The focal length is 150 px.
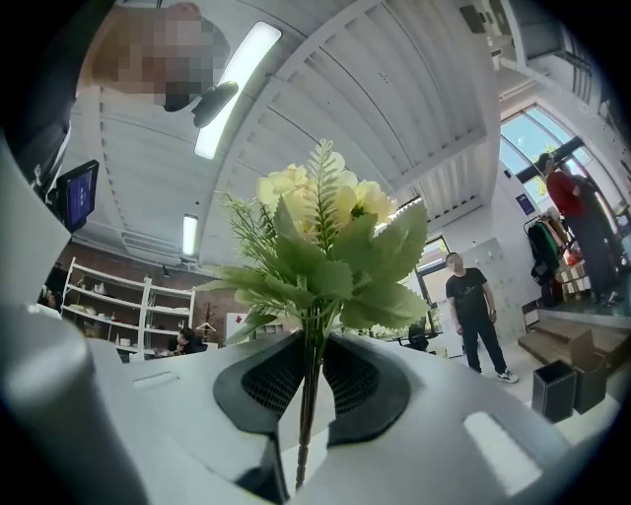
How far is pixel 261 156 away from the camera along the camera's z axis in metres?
1.457

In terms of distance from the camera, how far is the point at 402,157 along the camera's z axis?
62.30 inches

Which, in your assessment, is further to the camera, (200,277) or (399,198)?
(200,277)

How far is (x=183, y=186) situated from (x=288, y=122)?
5.276 ft

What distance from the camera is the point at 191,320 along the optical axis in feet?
7.779

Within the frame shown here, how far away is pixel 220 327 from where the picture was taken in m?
3.065

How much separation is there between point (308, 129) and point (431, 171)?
5.396ft

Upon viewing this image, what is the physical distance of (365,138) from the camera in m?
1.373

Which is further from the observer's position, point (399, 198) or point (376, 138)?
point (399, 198)

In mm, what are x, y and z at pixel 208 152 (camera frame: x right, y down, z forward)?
(-931, -915, 974)

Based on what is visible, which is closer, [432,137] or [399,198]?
[432,137]

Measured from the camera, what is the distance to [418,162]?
5.339 feet

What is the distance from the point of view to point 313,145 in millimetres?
1431

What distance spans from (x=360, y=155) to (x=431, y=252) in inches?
115.84

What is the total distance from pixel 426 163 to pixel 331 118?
139.8 centimetres

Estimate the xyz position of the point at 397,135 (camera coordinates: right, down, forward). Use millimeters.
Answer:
(965, -1421, 1321)

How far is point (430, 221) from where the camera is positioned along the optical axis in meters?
2.925

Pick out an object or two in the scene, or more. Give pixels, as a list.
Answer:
- blooms (315,227)
- thin stems (309,395)
